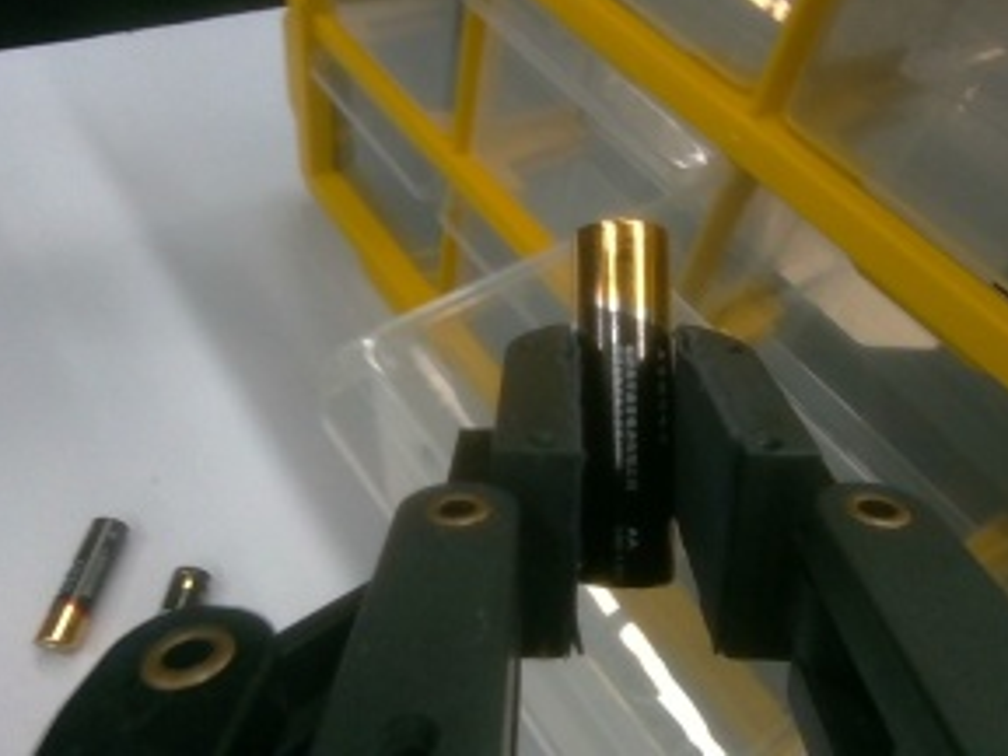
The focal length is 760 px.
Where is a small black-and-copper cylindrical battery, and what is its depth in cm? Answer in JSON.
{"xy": [621, 306], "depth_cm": 9.9}
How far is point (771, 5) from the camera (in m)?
0.184
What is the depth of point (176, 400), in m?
0.350
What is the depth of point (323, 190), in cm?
42.9
